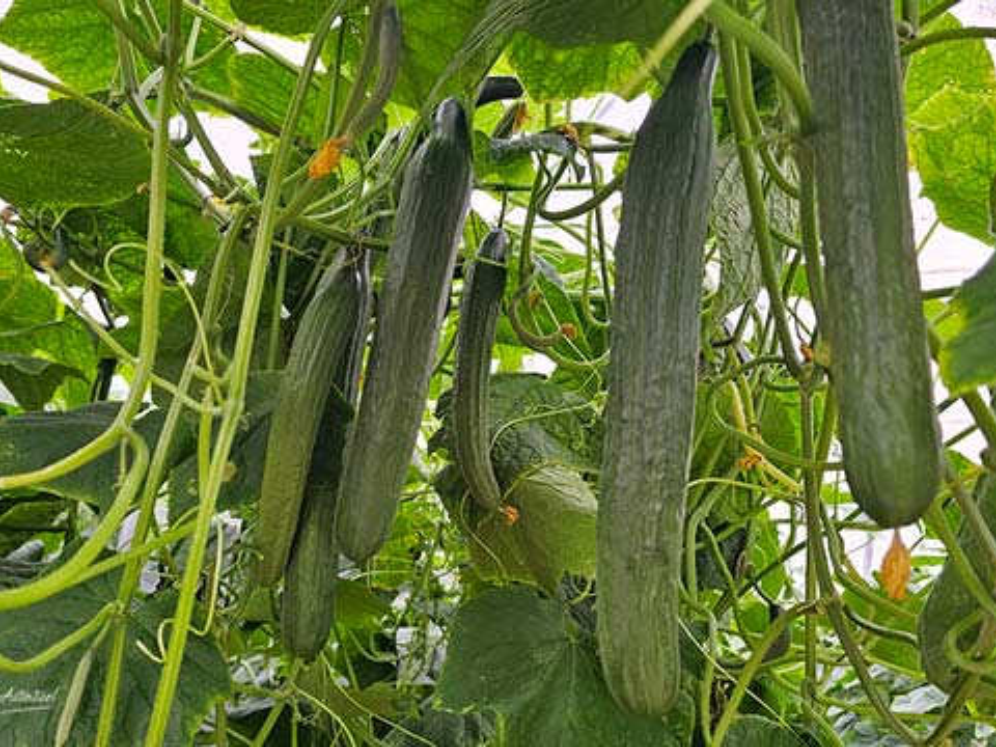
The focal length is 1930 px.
| width across the dark green cucumber at pixel 652,393 | 0.039 m |
| the dark green cucumber at pixel 652,393 max extent | 0.325 m |
| depth reading for the dark green cucumber at pixel 652,393 | 0.932 m |
